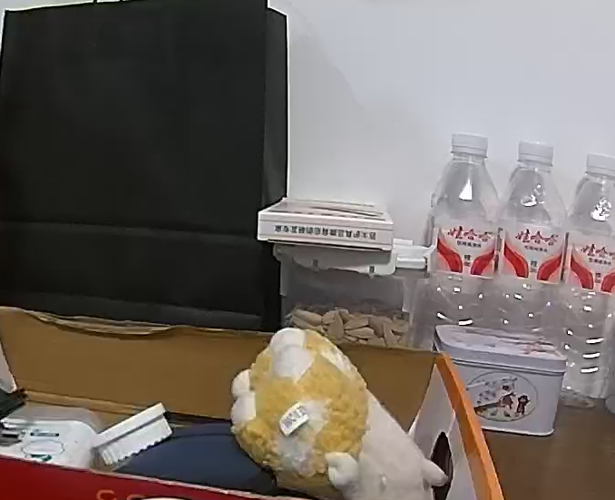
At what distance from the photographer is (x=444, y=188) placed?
0.603 metres

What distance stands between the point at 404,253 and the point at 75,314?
0.930 feet

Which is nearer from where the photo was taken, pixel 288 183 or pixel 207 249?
pixel 207 249

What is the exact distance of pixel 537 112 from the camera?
0.609 metres

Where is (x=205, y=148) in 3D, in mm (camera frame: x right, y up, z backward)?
(-79, 82, -533)

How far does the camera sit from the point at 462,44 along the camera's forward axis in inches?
24.06

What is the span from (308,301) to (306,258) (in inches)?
1.65

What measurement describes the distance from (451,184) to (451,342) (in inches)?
6.24

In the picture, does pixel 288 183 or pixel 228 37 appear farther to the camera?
pixel 288 183

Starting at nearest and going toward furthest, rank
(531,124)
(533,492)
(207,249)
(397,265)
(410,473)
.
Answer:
(410,473), (533,492), (397,265), (207,249), (531,124)

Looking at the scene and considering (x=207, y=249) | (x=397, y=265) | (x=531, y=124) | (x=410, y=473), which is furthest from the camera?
(x=531, y=124)

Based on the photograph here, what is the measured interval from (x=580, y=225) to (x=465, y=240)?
0.369 feet

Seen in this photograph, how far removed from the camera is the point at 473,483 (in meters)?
0.263

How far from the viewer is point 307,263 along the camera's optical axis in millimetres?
505

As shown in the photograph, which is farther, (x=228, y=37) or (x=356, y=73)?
(x=356, y=73)

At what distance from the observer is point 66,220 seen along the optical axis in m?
0.560

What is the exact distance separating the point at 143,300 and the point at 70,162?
137 mm

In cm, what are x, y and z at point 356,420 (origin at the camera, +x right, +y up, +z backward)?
(2.2, -7.1, -28.1)

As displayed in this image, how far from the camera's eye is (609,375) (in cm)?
59.4

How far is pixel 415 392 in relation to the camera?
1.440 feet

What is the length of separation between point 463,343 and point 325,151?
0.230 m

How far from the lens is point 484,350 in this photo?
0.499m

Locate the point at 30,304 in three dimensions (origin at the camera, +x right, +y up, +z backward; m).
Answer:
(-0.246, -0.044, -0.566)
